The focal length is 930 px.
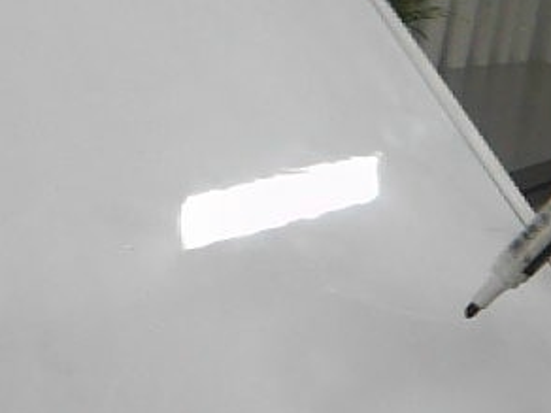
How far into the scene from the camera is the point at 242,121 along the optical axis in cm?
47.1

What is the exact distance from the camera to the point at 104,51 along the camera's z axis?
16.93 inches

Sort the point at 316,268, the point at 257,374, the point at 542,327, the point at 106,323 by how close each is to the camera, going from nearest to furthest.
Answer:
the point at 106,323 < the point at 257,374 < the point at 316,268 < the point at 542,327

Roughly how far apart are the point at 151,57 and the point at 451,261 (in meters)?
0.207

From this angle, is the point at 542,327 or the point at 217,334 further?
the point at 542,327

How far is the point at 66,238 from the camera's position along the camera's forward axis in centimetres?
35.8

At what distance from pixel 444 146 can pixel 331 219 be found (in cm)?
15.3

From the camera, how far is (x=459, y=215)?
56.4 cm

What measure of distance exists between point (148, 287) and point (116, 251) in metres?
0.019

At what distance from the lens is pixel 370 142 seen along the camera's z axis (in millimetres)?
541

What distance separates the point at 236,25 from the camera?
51.4 centimetres

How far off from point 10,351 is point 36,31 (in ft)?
0.505

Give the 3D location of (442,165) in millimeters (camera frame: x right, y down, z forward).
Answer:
(105, -26, 583)

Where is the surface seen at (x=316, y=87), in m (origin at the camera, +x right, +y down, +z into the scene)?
(0.023, -0.068, 0.535)

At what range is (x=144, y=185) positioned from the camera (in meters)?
0.400

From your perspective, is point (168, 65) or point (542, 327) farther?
point (542, 327)

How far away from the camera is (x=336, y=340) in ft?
1.407

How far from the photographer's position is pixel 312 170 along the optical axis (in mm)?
489

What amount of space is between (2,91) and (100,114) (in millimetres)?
45

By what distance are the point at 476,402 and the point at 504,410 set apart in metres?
0.023

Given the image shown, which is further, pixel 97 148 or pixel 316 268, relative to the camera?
pixel 316 268

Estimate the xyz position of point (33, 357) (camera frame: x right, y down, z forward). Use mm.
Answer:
(-83, 52, 322)

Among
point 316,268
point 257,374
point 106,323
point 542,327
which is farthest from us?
point 542,327
